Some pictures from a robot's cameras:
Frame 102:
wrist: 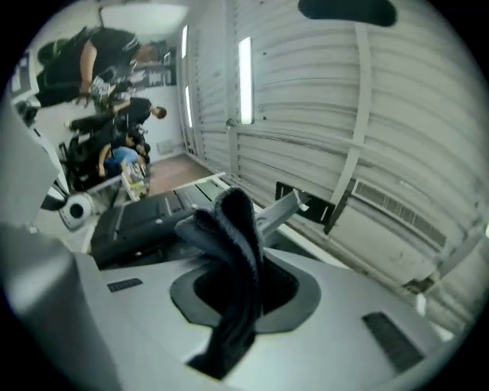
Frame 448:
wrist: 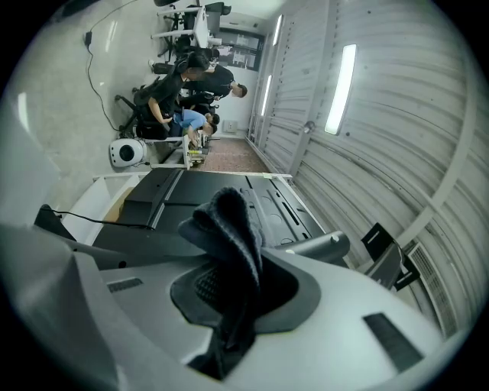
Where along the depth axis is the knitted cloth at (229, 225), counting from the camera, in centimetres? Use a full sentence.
In camera coordinates, the knitted cloth at (229, 225) has a depth of 7.7 centimetres.
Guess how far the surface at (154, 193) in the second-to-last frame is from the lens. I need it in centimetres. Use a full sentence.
The depth of the surface at (154, 193) in the second-to-last frame is 209.0 centimetres.
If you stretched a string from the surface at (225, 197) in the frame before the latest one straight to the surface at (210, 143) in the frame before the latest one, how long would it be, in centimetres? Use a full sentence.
The actual distance between the surface at (225, 197) in the frame before the latest one and the surface at (210, 143) in the frame before the latest one is close to 368.1 centimetres.
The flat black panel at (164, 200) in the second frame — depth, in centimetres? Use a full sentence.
The distance from the camera to the flat black panel at (164, 200) in the second frame comes out to 31.8 centimetres.
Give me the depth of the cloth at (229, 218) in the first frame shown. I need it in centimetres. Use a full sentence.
The estimated depth of the cloth at (229, 218) in the first frame shown from the camera is 7.2 centimetres.
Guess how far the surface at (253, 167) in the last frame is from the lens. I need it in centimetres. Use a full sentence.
The surface at (253, 167) in the last frame lies at roughly 281.6 centimetres from the camera.
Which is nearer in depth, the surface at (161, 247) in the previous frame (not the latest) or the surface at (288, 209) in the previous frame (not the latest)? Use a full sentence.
Between the surface at (288, 209) in the previous frame (not the latest) and the surface at (161, 247) in the previous frame (not the latest), the nearer to the camera turns out to be the surface at (161, 247) in the previous frame (not the latest).
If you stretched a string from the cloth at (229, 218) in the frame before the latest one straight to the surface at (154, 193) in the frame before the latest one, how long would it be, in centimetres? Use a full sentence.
The distance separating the cloth at (229, 218) in the frame before the latest one and the surface at (154, 193) in the frame before the latest one is roughly 282.1 centimetres.
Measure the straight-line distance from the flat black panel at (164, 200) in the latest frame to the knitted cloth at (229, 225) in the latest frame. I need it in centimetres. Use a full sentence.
Between the flat black panel at (164, 200) in the latest frame and the knitted cloth at (229, 225) in the latest frame, the distance is 34.6 centimetres.
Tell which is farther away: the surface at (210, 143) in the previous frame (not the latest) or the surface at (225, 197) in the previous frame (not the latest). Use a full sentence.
As for the surface at (210, 143) in the previous frame (not the latest) and the surface at (225, 197) in the previous frame (not the latest), the farther away is the surface at (210, 143) in the previous frame (not the latest).
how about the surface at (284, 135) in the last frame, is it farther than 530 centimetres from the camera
no
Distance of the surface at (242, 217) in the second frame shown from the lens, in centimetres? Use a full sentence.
Looking through the camera, the surface at (242, 217) in the second frame shown is about 8.0 centimetres away.
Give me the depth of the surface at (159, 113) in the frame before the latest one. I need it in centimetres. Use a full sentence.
From the look of it, the surface at (159, 113) in the frame before the latest one is 144.9 centimetres from the camera.
